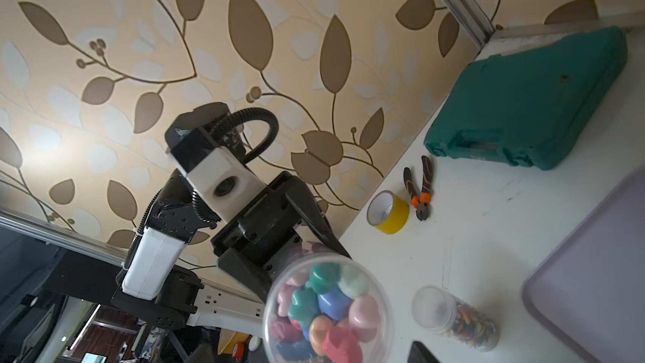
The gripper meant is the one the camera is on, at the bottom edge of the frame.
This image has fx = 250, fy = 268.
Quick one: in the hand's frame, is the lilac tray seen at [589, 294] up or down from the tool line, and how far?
It's 122 mm down.
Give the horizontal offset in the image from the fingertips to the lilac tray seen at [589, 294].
Should be 333 mm right.
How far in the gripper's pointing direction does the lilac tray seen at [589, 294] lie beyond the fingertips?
166 mm or so.
